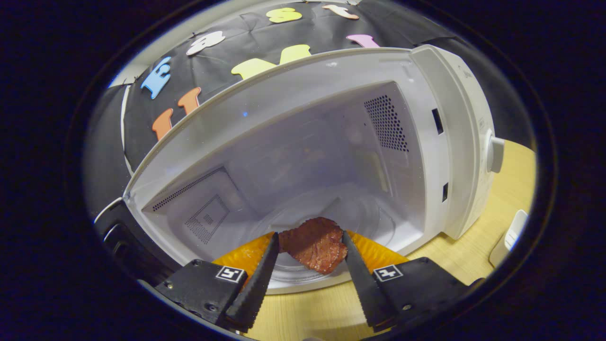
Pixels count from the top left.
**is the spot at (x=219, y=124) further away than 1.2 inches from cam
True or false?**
True.

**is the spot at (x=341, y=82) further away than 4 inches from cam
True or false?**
False.

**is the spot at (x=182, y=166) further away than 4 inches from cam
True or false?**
False.

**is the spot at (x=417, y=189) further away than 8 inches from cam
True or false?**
False.

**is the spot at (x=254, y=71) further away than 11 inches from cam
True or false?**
True.

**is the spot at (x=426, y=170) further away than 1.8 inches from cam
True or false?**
True.

